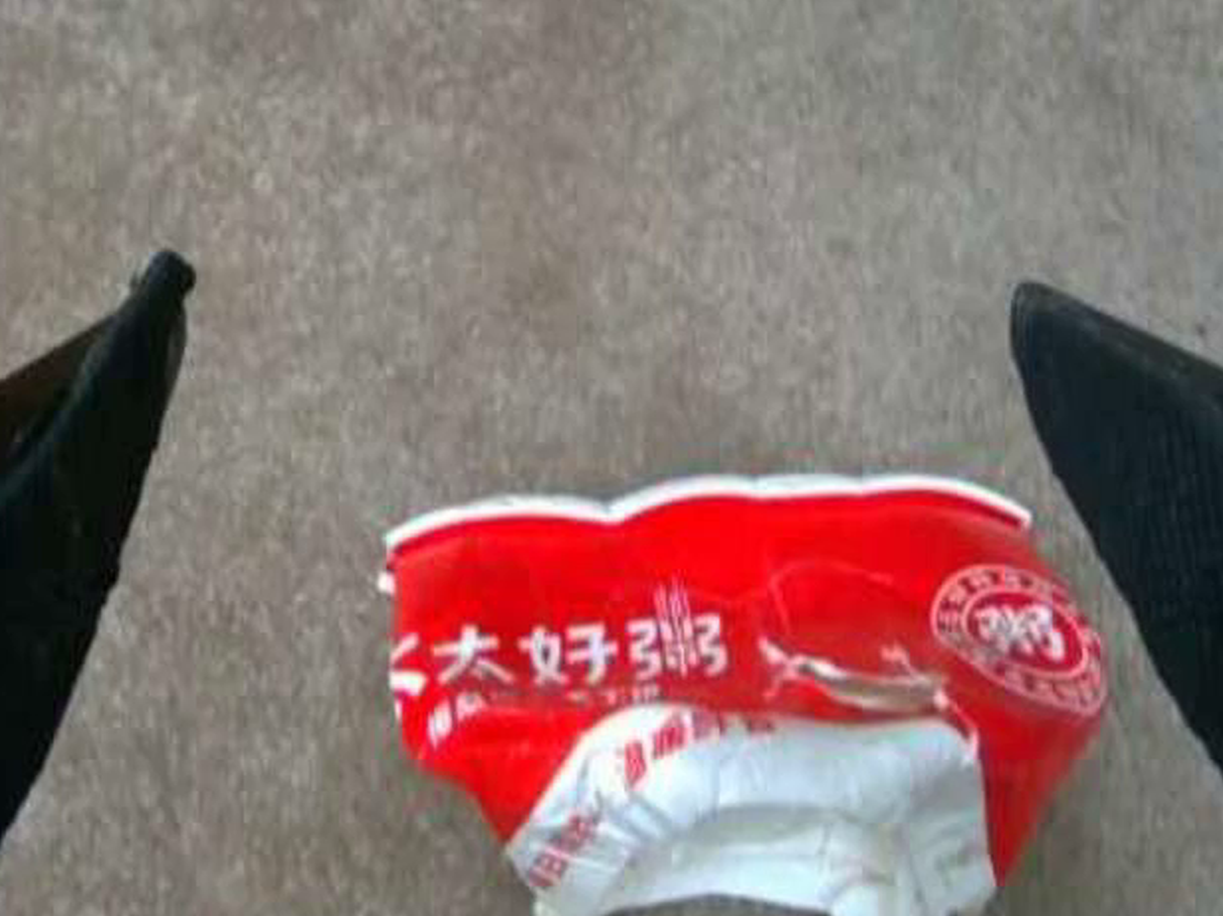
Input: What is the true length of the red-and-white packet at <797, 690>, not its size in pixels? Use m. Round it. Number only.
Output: 0.14
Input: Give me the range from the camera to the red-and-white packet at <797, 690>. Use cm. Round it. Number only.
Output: 19
